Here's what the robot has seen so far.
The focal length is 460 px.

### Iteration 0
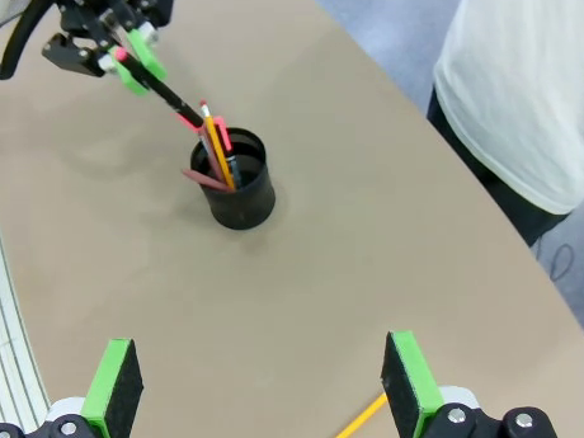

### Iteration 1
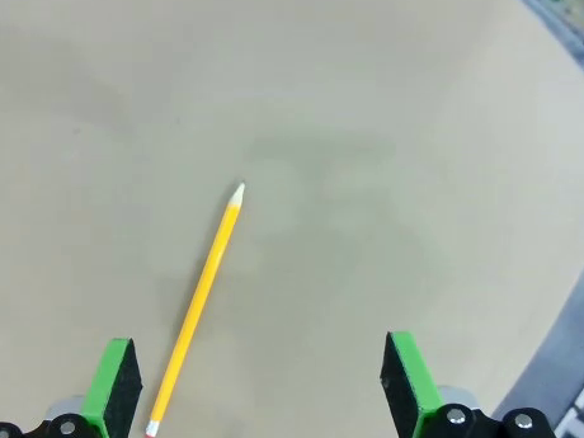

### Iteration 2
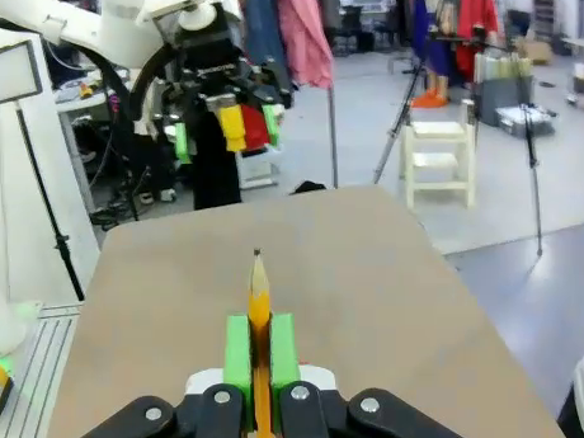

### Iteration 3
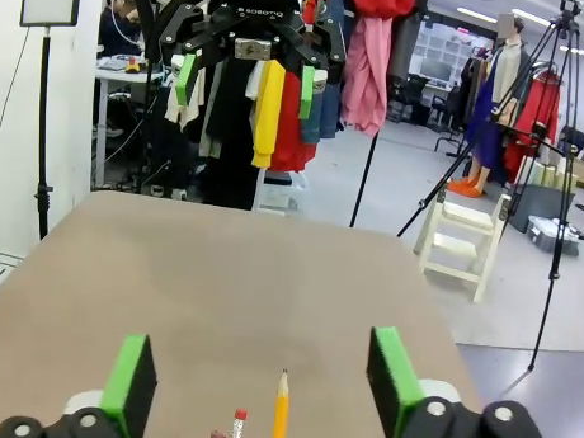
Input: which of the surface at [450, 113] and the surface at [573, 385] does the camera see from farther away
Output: Seen from the camera, of the surface at [450, 113] and the surface at [573, 385] the further one is the surface at [450, 113].
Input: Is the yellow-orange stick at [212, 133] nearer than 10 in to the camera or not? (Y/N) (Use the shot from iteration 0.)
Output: N
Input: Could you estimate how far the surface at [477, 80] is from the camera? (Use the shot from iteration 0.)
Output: Relative to the camera, the surface at [477, 80] sits at a depth of 24.9 in.
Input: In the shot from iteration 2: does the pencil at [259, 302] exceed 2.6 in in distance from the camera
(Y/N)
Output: Y
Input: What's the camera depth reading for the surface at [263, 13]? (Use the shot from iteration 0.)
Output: The z-distance from the camera to the surface at [263, 13] is 28.1 in.
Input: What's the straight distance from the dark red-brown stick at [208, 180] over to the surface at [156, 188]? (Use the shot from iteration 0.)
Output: The surface at [156, 188] lies at a distance from the dark red-brown stick at [208, 180] of about 5.7 in.
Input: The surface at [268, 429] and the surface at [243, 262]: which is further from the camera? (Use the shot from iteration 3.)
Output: Measured from the camera, the farther of the surface at [268, 429] and the surface at [243, 262] is the surface at [243, 262].
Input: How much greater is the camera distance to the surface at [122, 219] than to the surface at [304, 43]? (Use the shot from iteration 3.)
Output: The distance from the camera to the surface at [122, 219] exceeds that to the surface at [304, 43] by 14.9 in.
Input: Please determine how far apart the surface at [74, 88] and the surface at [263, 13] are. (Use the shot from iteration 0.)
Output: The segment joining the surface at [74, 88] and the surface at [263, 13] has a length of 13.3 in.
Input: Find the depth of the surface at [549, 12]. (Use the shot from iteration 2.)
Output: The camera's distance to the surface at [549, 12] comes out to 238.7 in.
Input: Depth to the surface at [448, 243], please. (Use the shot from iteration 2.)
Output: The distance between the lens and the surface at [448, 243] is 96.3 in.
